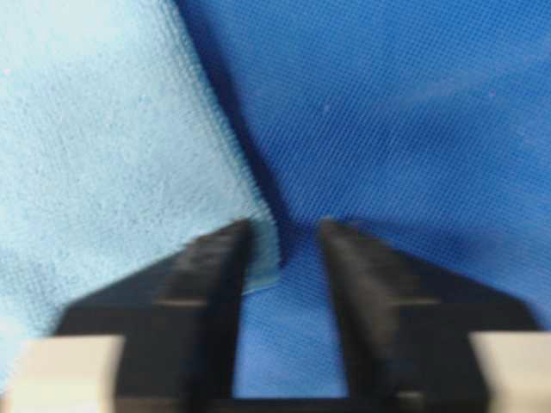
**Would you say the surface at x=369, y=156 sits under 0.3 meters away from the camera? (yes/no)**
yes

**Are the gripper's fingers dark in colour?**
Yes, they are dark.

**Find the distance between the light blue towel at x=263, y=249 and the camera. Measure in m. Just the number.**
0.169

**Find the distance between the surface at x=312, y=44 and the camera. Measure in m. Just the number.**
0.160

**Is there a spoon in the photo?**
No, there is no spoon in view.

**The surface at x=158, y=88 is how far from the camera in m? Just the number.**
0.158

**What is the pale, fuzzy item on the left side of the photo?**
It is a light blue towel or cloth.

